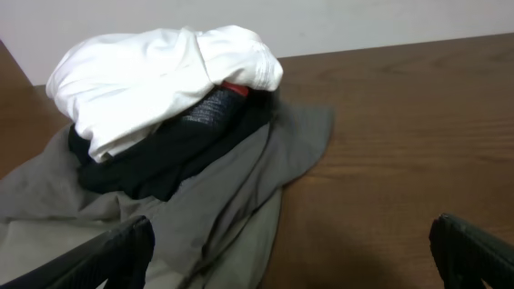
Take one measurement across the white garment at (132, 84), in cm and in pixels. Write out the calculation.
True size ≈ 18.2 cm
Edges: (63, 113), (256, 33)
Size in pixels = √((256 - 63)² + (113 - 33)²) = 209 px
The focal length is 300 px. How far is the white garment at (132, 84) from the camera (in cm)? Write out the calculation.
Distance = focal length · true size / size in pixels = 300 · 18.2 / 209 = 26.1 cm
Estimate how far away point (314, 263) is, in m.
0.253
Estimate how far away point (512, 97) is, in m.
0.418
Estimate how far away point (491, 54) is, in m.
0.531
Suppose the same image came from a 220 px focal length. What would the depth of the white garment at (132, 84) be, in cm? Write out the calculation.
Distance = focal length · true size / size in pixels = 220 · 18.2 / 209 = 19.2 cm
